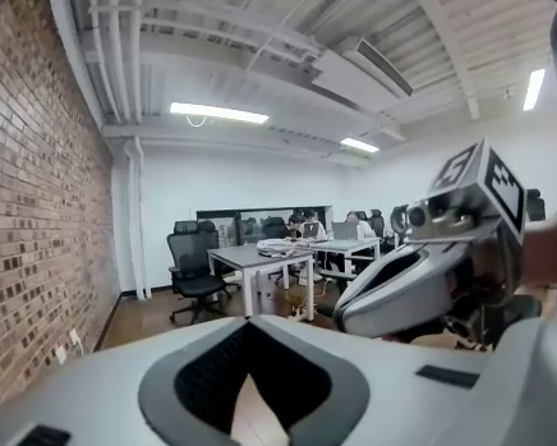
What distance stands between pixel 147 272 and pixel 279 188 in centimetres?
298.5

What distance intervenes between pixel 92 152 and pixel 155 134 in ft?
3.007

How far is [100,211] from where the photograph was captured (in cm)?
173.2

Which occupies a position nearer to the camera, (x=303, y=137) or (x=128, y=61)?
(x=128, y=61)

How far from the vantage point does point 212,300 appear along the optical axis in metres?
2.290

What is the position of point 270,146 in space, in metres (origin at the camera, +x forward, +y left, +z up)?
(3.380, 0.127, 1.402)

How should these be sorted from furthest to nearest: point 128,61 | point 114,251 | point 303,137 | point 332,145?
point 332,145 > point 303,137 > point 114,251 > point 128,61

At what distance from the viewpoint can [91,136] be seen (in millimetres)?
1354

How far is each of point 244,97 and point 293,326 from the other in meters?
3.085

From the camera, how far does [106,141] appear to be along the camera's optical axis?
185.7 cm

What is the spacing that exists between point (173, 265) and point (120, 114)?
2.342 metres

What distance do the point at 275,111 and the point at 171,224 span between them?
2538 mm

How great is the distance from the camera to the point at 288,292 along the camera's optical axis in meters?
2.698

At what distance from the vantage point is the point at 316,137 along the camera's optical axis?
4.118 metres

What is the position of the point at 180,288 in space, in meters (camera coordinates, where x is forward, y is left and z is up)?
(1.761, 0.988, -0.685)

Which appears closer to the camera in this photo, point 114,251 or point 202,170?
point 114,251

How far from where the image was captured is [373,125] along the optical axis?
3.332m

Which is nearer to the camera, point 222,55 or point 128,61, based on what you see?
point 128,61

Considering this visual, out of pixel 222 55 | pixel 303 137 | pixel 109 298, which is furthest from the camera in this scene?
pixel 303 137

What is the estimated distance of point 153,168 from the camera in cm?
262.2

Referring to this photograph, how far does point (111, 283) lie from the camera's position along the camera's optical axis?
189.7 cm

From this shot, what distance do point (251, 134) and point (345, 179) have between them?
3.209 m

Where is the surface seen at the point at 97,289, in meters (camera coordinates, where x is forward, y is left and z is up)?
(1.392, 1.813, -0.706)
